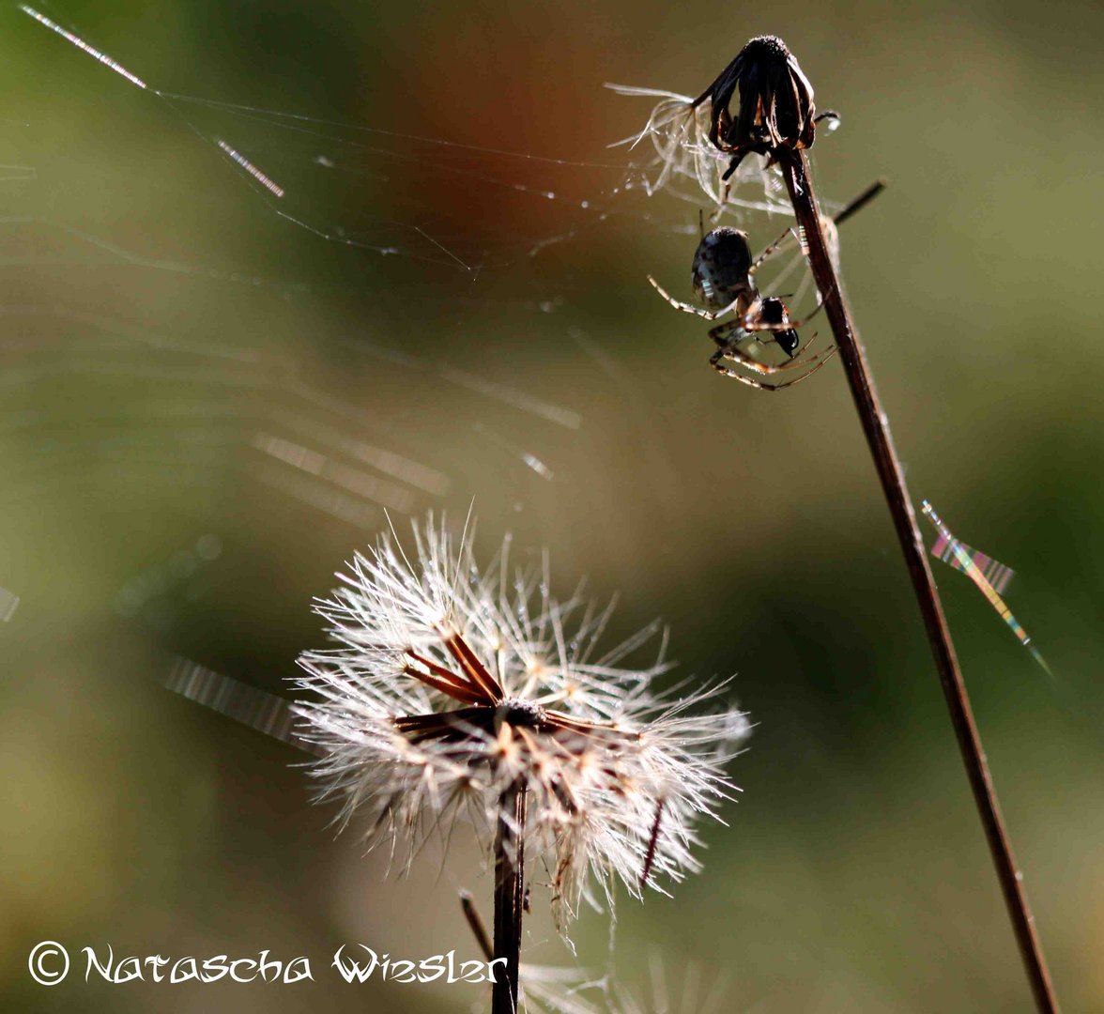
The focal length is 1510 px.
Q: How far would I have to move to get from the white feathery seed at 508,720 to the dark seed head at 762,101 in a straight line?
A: approximately 32 mm
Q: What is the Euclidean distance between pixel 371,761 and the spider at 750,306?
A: approximately 30 mm
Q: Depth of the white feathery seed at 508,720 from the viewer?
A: approximately 74 mm
